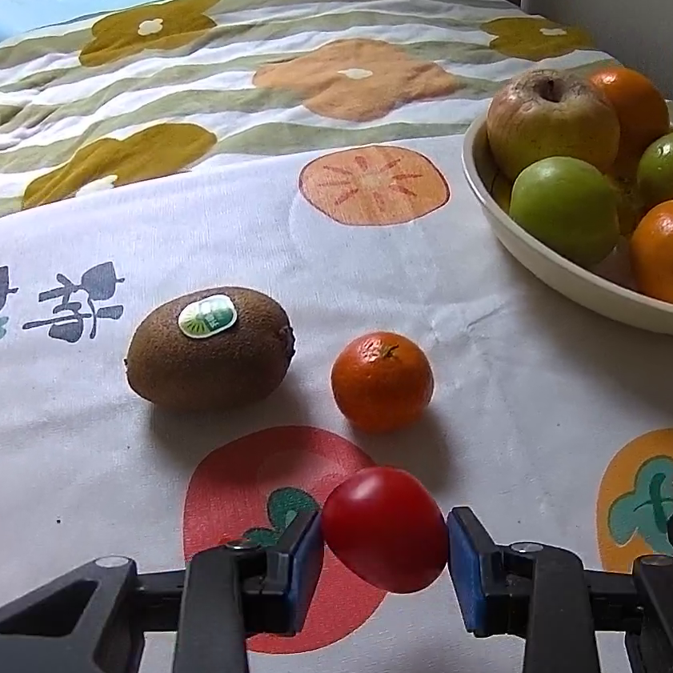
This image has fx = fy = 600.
Q1. Measured lengthwise in real life, which is shorter, the kiwi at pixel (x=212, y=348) or the small red tomato at pixel (x=386, y=528)?
A: the small red tomato
B: the kiwi
A1. A

Q2. Taking the small red tomato at pixel (x=386, y=528) as the fixed target, in which direction, right or left, must the brown apple travel within the frame?
A: left
B: right
A2. A

Q3. which direction does the kiwi have to move sideways to be centered in the pic?
A: right
B: left
A3. A

Q4. Down or up in the picture: which way must the kiwi go to end up at the brown apple?
A: up
B: down
A4. A

Q5. If the robot picked up the small red tomato at pixel (x=386, y=528) and carried it over to the kiwi, would it move up or down in the image?
A: down
B: up
A5. B

Q6. camera-relative depth of the brown apple versus the small red tomato at pixel (x=386, y=528): closer or farther?
A: closer
B: farther
A6. B

